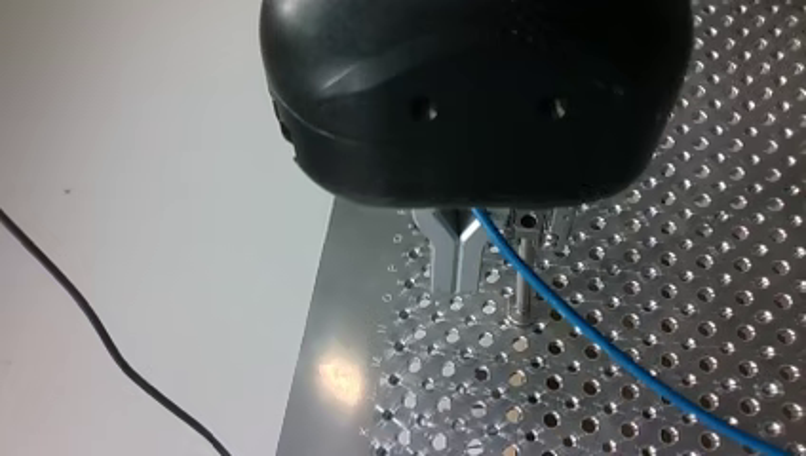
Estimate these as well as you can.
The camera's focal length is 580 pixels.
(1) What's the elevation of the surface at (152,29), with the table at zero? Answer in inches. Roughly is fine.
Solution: 0 inches
